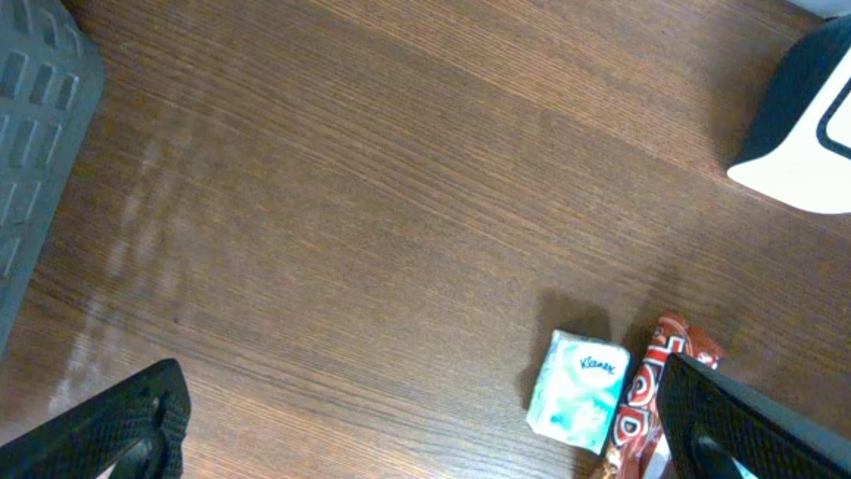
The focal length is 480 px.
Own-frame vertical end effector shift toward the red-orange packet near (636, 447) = Down.
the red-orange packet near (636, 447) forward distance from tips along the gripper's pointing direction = 160 mm.
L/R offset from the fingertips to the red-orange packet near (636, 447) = Right 150 mm.
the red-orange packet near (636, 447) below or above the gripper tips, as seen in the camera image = Below.
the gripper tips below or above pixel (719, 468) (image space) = Above.
